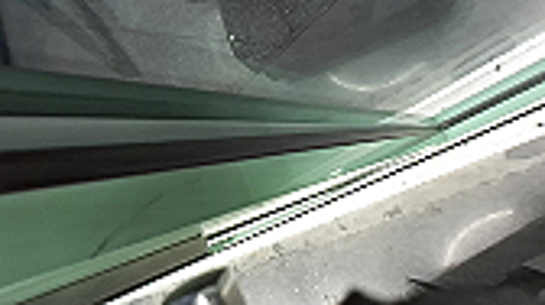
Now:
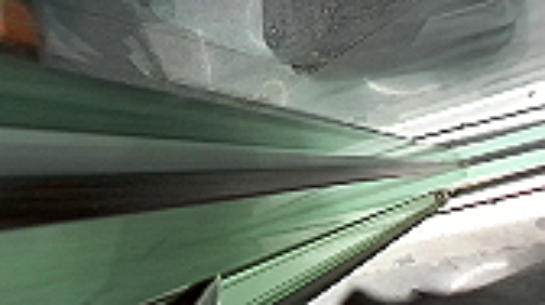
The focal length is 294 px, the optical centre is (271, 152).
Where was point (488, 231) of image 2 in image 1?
[463, 171]
